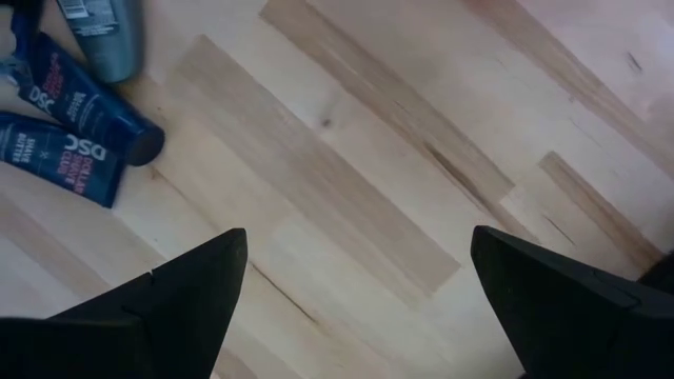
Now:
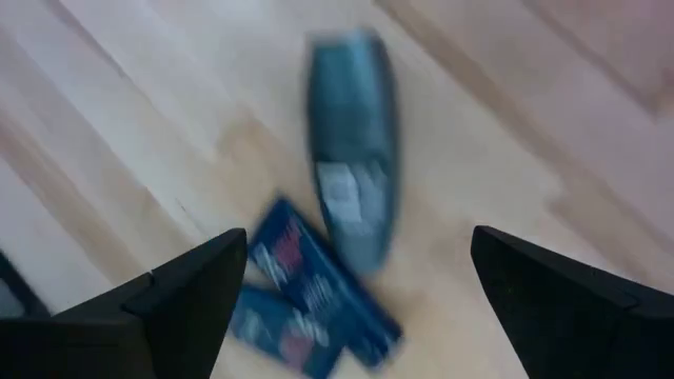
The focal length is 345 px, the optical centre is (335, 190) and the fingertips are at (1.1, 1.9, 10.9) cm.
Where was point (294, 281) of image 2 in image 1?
[59, 101]
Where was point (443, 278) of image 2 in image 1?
[194, 91]
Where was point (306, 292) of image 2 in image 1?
[68, 106]
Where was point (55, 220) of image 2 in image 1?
out of view
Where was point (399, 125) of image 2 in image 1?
out of view
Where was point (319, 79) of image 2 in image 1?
out of view
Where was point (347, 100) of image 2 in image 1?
out of view
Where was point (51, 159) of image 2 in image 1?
out of view
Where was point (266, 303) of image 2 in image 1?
[40, 131]
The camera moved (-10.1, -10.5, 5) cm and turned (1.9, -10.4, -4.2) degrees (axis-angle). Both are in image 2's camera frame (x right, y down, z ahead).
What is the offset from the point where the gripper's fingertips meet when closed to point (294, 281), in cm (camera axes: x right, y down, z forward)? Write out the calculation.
In image 1: (59, 101)
Lens distortion: small
Corrected for the turn = (59, 101) rotated by (-1.9, 10.4, 4.2) degrees = (157, 107)
Disparity in y = 107 − 281 = -174 px
Pixels from centre = 107 − 190 = -83 px
Depth = (focal length × move down − pixels from centre × move ahead) ÷ disparity = (345 × (-10.5) − (-83) × 5) ÷ (-174) = (-3622.5 − (-415)) ÷ (-174) = -3207.5 ÷ (-174) = 18.4 cm
Right of the camera = (x − centre x) × depth ÷ focal length = (294 − 335) × 18.4 ÷ 345 = -2.2 cm
Down from the camera = (y − centre y) × depth ÷ focal length = (281 − 190) × 18.4 ÷ 345 = 4.9 cm
Offset = (right, down, depth) − fingertips = (-2.2, 4.9, 18.4) − (1.1, 1.9, 10.9) = (-3.3, 3.0, 7.5) cm
Between the fingers? no
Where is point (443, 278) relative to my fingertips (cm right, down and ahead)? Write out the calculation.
In image 1: (194, 91)
Lens distortion: small
Corrected for the turn = (194, 91) rotated by (-1.9, 10.4, 4.2) degrees = (270, 101)
Disparity in y = 101 − 278 = -177 px
Pixels from centre = 101 − 190 = -89 px
Depth = (focal length × move down − pixels from centre × move ahead) ÷ disparity = (345 × (-10.5) − (-89) × 5) ÷ (-177) = (-3622.5 − (-445)) ÷ (-177) = -3177.5 ÷ (-177) = 18.0 cm
Right of the camera = (x − centre x) × depth ÷ focal length = (443 − 335) × 18.0 ÷ 345 = 5.6 cm
Down from the camera = (y − centre y) × depth ÷ focal length = (278 − 190) × 18.0 ÷ 345 = 4.6 cm
Offset = (right, down, depth) − fingertips = (5.6, 4.6, 18.0) − (1.1, 1.9, 10.9) = (4.5, 2.7, 7.1) cm
Between the fingers? no
